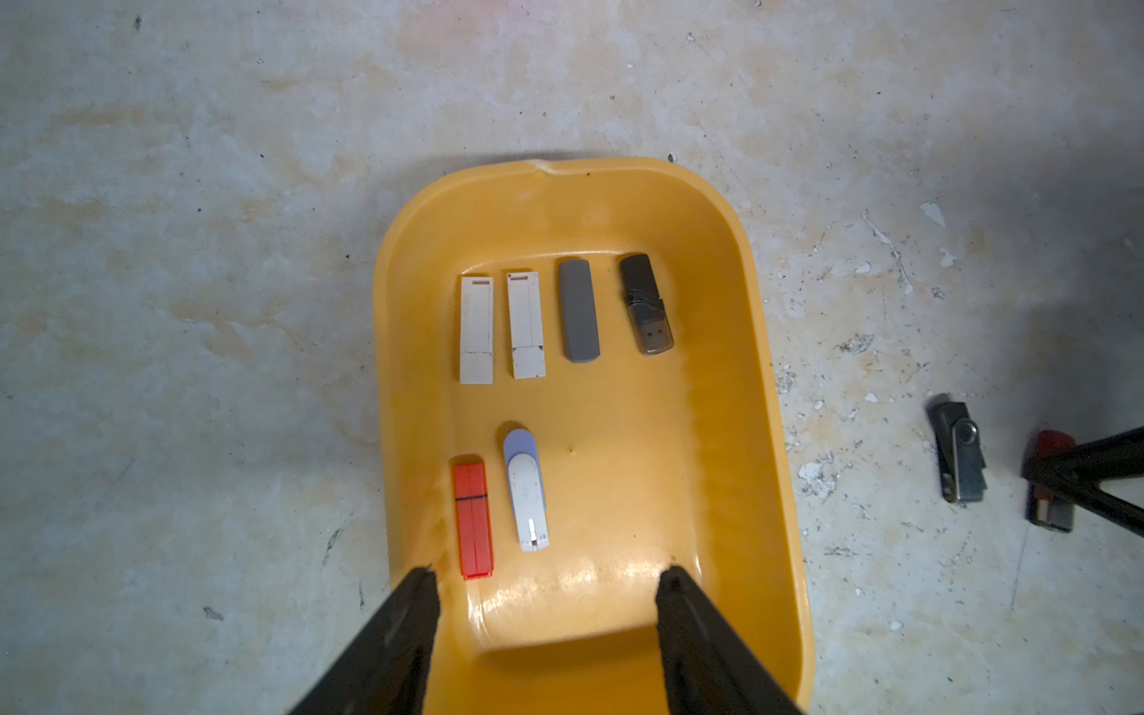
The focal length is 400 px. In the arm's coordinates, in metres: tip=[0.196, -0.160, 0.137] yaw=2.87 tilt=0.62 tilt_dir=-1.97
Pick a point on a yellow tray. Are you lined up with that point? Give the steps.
Yellow tray: at (768, 370)
Where the gripper would land if it went straight down: (536, 495)
Error right in the image ~ 0.099 m
Error up in the image ~ 0.056 m
Image right, in the arm's axes = (cos(yaw), sin(yaw)) = (cos(2.87), sin(2.87)) = (-0.963, 0.268)
Image up, in the arm's axes = (-sin(yaw), cos(yaw)) = (-0.268, -0.963)
Move = error right * image right + error up * image up = 0.099 * (-0.963, 0.268) + 0.056 * (-0.268, -0.963) = (-0.110, -0.027) m
New position = tip + move = (0.196, -0.160) + (-0.110, -0.027) = (0.086, -0.187) m
Length of the move = sqrt((-0.110)**2 + (-0.027)**2) = 0.113 m
Lined up (within 0.02 m)? 0.113 >= 0.02, so no
